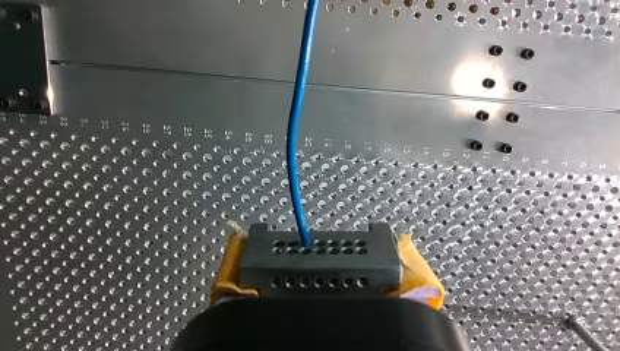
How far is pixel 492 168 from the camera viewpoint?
45.0 centimetres

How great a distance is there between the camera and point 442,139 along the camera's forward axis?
440mm

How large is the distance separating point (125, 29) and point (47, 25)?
0.231 ft

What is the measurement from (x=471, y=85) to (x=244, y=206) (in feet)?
0.84

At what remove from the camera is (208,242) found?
472mm

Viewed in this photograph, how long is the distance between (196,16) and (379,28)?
0.17 meters

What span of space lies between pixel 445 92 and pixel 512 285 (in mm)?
231

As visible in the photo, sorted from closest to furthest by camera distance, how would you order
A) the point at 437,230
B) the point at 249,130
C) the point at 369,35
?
the point at 369,35, the point at 249,130, the point at 437,230

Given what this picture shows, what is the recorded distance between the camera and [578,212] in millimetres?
465

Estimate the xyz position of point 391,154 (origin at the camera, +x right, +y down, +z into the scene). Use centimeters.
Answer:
(8.0, -3.4, 44.4)

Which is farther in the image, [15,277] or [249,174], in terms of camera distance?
[15,277]

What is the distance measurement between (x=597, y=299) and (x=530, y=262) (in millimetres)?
95

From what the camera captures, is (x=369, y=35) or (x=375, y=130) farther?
(x=375, y=130)

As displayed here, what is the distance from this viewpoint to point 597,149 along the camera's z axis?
444 mm

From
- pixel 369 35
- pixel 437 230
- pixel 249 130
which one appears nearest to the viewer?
pixel 369 35

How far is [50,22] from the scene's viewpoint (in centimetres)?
40.4

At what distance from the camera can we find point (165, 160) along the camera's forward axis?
17.47 inches

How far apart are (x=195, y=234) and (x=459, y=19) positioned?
0.34 m

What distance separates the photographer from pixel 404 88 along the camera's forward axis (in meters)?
0.42

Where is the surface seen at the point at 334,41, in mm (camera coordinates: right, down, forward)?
(21, -136, 410)

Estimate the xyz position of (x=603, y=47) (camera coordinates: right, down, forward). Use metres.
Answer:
(0.273, -0.132, 0.413)

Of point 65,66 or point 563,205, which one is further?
point 563,205

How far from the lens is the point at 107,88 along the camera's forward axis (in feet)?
1.39
